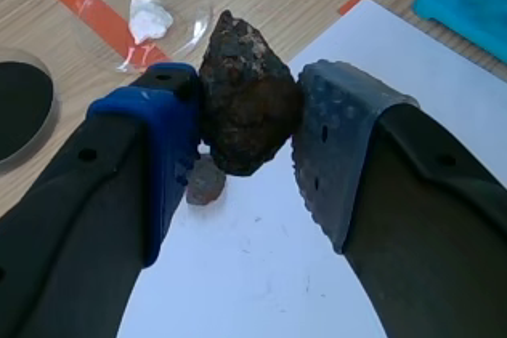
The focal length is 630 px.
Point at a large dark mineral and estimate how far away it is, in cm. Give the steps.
Position in the image: (246, 98)
Opposite edges: (205, 94), (301, 91)
Apparent span = sqrt((301 - 205)^2 + (94 - 91)^2) = 96 px
Physical span: about 2.0 cm
Distance = focal length * physical span / apparent span = 630 * 2.0 / 96 = 13.1 cm
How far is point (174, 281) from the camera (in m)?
0.312
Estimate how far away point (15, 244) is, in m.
0.082
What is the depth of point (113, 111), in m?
0.117
